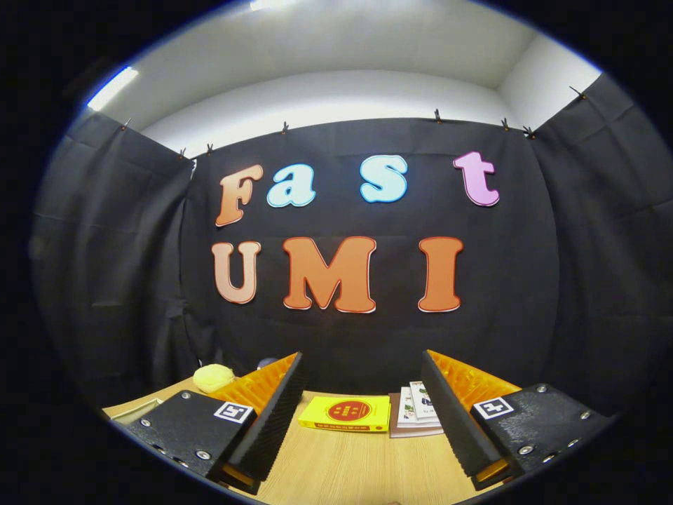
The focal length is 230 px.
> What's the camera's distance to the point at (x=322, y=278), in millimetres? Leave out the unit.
845
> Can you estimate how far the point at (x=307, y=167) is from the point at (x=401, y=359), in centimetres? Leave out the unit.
96.2
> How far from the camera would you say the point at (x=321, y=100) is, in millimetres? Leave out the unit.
1057
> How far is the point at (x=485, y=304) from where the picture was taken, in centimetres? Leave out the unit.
67.3
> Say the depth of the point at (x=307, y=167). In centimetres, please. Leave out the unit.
93.5
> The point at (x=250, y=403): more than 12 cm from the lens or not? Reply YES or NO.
NO.
